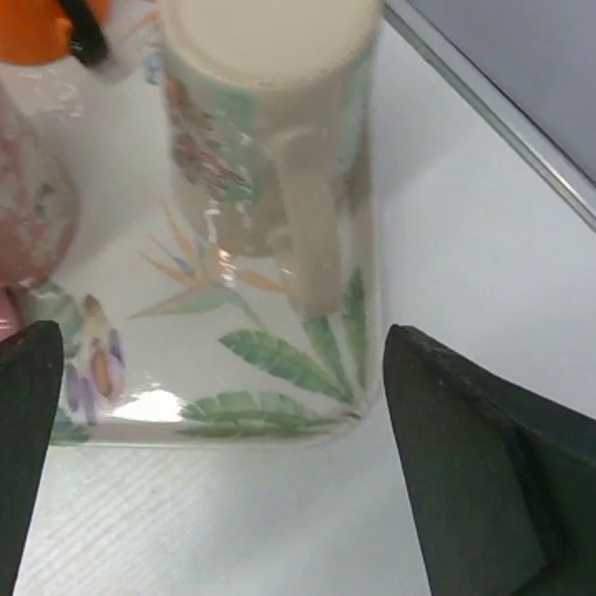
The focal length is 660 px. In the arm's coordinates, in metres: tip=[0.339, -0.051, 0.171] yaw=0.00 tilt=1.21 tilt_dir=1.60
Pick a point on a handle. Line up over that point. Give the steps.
Handle: at (90, 48)
Where the gripper would land: (254, 413)
Error right in the picture ≈ -0.081 m
Error up in the picture ≈ 0.178 m
Picture right, in the arm's axes = (cos(yaw), sin(yaw)) = (cos(0.00), sin(0.00)) = (1.000, 0.000)
Picture up, in the arm's axes = (-sin(yaw), cos(yaw)) = (0.000, 1.000)
Move = error right · picture right + error up · picture up = -0.081 · (1.000, 0.000) + 0.178 · (0.000, 1.000) = (-0.081, 0.178) m
Goal = tip + move = (0.339, -0.051) + (-0.081, 0.178) = (0.258, 0.127) m
Distance to move = √((-0.081)² + 0.178²) = 0.196 m
Lined up before moving (within 0.02 m)? 0.196 ≥ 0.02, so no
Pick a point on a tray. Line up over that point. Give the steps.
Tray: at (223, 361)
Where the gripper would land: (254, 413)
Error right in the picture ≈ -0.015 m
Error up in the picture ≈ 0.024 m
Picture right, in the arm's axes = (cos(yaw), sin(yaw)) = (cos(0.00), sin(0.00)) = (1.000, 0.000)
Picture up, in the arm's axes = (-sin(yaw), cos(yaw)) = (0.000, 1.000)
Move = error right · picture right + error up · picture up = -0.015 · (1.000, 0.000) + 0.024 · (0.000, 1.000) = (-0.015, 0.024) m
Goal = tip + move = (0.339, -0.051) + (-0.015, 0.024) = (0.324, -0.027) m
Distance to move = √((-0.015)² + 0.024²) = 0.028 m
Lined up before moving (within 0.02 m)? 0.028 ≥ 0.02, so no
